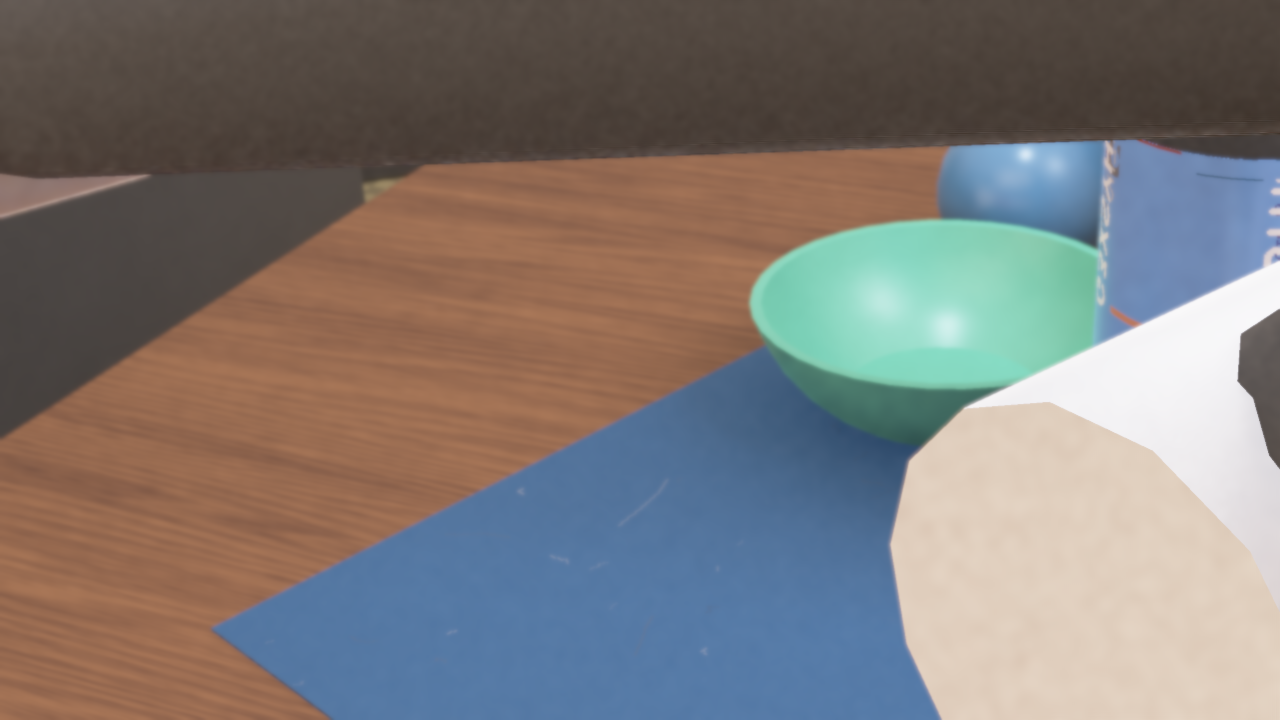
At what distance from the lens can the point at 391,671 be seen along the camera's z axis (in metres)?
0.421

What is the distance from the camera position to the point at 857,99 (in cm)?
18.3

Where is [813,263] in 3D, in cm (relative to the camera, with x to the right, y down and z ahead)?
(5.1, -2.8, 53.6)

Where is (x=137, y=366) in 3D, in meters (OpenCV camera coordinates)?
(-0.158, 0.002, 0.573)

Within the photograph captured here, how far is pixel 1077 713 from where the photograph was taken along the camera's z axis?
0.210m

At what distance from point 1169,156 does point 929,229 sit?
0.581ft

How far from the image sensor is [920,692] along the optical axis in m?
0.402

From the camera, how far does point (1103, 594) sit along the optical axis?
0.656 ft

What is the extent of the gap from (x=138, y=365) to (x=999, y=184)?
0.900ft

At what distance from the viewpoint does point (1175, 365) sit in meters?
0.203

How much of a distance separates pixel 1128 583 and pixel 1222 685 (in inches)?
0.56

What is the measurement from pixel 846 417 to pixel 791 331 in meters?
0.046

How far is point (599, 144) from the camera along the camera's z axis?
21.5 centimetres

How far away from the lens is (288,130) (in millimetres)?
246

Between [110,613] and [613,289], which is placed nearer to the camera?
[110,613]

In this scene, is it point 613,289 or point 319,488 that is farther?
point 613,289

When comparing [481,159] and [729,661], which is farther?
[729,661]
